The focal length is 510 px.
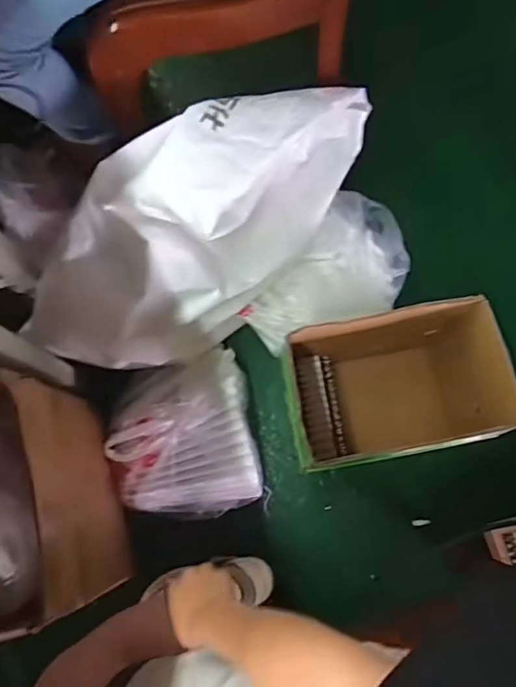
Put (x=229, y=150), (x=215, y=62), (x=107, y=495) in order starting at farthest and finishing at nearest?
(x=215, y=62) → (x=107, y=495) → (x=229, y=150)

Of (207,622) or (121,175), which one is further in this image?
(121,175)

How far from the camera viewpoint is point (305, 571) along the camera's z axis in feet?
3.10

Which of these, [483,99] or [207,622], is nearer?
[207,622]

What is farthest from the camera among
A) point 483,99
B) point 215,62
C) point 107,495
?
point 215,62

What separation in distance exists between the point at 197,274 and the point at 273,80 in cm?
81.4

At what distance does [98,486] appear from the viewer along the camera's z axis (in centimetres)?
87.1

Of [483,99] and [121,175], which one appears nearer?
[121,175]

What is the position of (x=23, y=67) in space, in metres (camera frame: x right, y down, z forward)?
(-0.362, -0.427, 0.795)

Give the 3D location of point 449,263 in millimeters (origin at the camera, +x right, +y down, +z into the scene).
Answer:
(427, -179, 1148)

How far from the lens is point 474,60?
39.51 inches

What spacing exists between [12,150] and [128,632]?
1.00 m

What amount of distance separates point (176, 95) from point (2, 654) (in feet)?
4.26

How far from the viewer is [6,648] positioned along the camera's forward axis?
0.91m

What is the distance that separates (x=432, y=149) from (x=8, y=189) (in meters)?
0.87

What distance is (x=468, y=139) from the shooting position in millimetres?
1026

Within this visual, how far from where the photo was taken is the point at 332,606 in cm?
92.1

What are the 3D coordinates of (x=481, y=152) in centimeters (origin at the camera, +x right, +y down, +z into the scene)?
(43.5, -37.1, 100.2)

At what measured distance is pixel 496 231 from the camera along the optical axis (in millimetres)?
1022

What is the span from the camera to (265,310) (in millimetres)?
1009

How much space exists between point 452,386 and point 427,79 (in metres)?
0.66

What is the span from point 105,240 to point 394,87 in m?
0.76

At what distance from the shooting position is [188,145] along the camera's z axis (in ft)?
2.68
